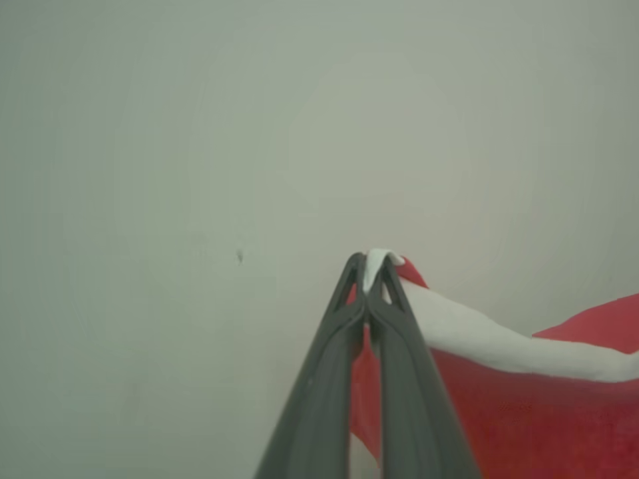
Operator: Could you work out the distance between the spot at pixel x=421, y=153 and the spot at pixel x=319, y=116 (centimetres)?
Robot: 14.7 centimetres
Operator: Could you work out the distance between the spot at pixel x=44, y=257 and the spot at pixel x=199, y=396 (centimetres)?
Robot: 16.9 centimetres
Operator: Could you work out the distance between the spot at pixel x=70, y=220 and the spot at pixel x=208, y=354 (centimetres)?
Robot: 15.3 centimetres
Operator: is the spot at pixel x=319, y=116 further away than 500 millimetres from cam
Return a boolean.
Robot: false
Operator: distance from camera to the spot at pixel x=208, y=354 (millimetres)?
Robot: 305 millimetres
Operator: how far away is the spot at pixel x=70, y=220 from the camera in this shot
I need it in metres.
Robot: 0.263 metres
